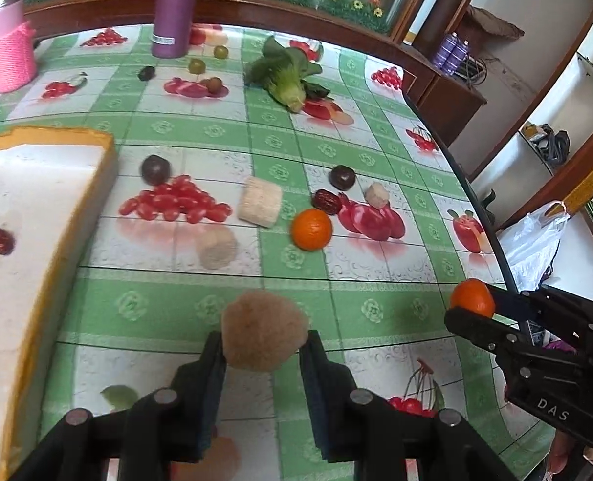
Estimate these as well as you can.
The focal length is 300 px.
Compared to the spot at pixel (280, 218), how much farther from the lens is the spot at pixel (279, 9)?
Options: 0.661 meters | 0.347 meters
0.661 meters
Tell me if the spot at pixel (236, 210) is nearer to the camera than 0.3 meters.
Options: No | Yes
Yes
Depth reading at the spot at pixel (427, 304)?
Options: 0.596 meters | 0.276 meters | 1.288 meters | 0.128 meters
0.276 meters
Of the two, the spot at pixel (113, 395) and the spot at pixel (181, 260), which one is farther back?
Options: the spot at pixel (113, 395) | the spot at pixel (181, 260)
the spot at pixel (181, 260)
